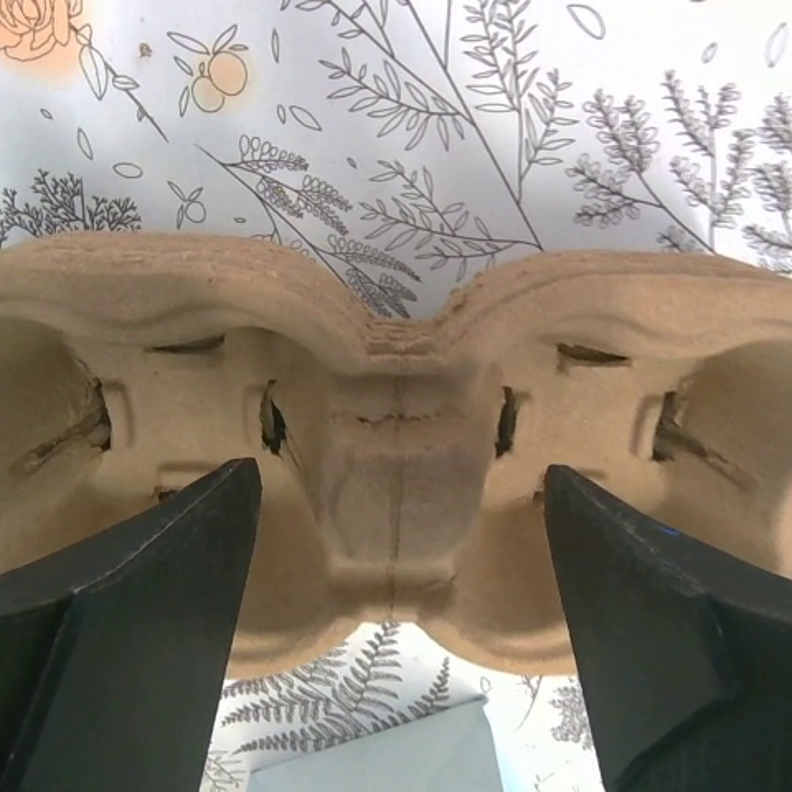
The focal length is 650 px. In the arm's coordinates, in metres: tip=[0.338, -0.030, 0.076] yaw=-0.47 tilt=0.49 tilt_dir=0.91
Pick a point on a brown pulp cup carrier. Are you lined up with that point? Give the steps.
Brown pulp cup carrier: pixel (78, 372)
Where the gripper would land: (398, 480)
Gap right in the image ≈ -0.078 m
Gap up in the image ≈ 0.019 m
Image right, in the arm's axes = (cos(yaw), sin(yaw)) = (cos(-0.47), sin(-0.47)) = (0.892, -0.453)
Image up, in the arm's axes = (-sin(yaw), cos(yaw)) = (0.453, 0.892)
Move = gap right × image right + gap up × image up = -0.078 × (0.892, -0.453) + 0.019 × (0.453, 0.892) = (-0.061, 0.052) m
Goal = tip + move = (0.338, -0.030) + (-0.061, 0.052) = (0.277, 0.022) m
Length of the move = √((-0.061)² + 0.052²) = 0.080 m
Lined up (within 0.02 m)? 0.080 ≥ 0.02, so no
